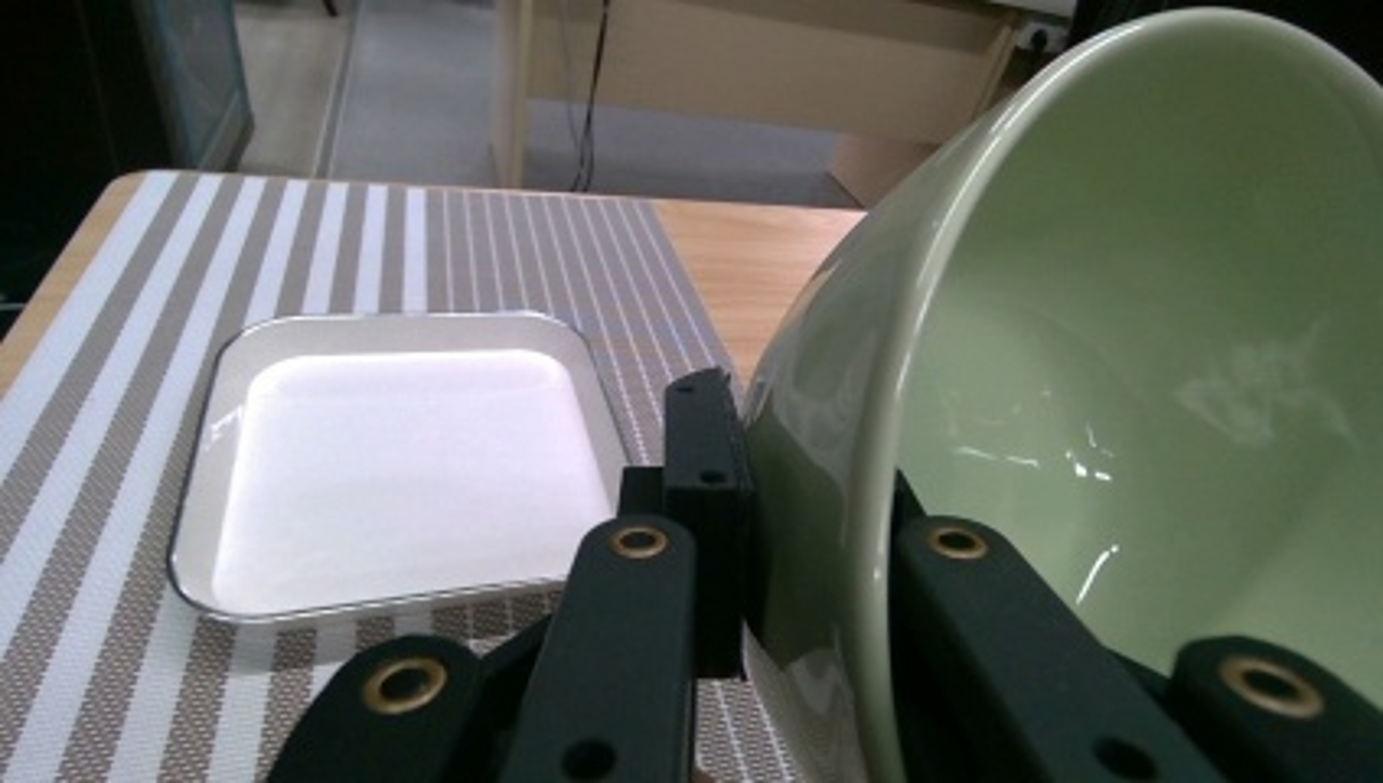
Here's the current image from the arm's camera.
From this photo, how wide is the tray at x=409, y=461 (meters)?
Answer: 0.151 m.
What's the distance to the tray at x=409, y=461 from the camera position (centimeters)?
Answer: 27.9 cm.
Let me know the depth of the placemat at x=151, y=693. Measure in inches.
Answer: 7.8 in.
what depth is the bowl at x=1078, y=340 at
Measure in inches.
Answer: 4.9 in.
